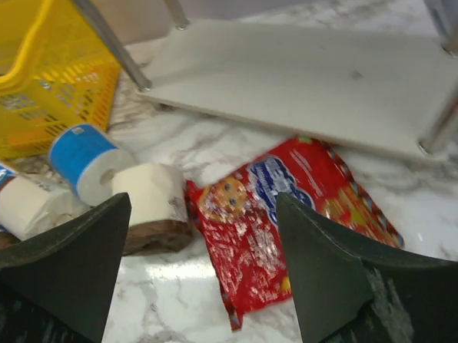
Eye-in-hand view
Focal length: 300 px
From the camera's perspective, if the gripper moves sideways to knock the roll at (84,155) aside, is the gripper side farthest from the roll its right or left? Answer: right
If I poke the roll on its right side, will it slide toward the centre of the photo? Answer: no
